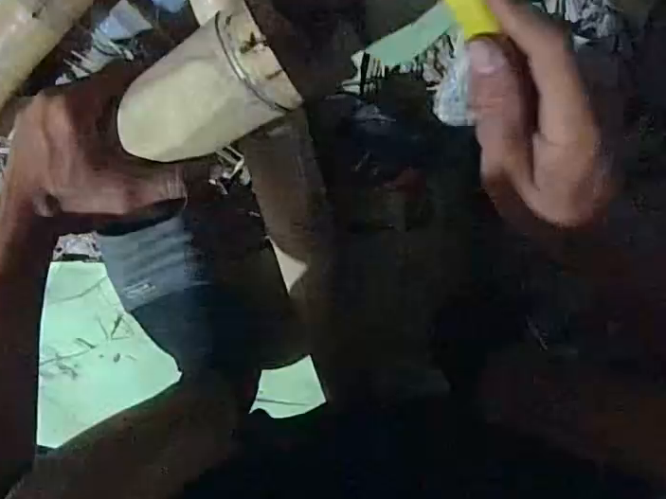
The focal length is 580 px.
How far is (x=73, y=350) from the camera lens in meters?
0.624

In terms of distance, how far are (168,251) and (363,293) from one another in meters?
0.185

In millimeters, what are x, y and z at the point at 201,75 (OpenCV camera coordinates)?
(-73, -97, 310)

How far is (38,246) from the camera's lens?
0.334 m

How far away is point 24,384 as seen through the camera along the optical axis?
13.13 inches

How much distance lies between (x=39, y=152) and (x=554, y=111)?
0.972ft

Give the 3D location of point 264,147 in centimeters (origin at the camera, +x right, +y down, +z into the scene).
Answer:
(-5.2, -7.7, 43.8)

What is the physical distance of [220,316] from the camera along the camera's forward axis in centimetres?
53.2

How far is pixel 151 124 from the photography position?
1.094 ft

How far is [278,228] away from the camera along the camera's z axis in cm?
47.8

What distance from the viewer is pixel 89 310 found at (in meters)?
0.586

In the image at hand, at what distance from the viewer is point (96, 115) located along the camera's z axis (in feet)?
1.111

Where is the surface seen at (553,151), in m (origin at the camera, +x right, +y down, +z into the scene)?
(0.100, -0.041, 0.247)

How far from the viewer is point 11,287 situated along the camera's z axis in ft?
1.046
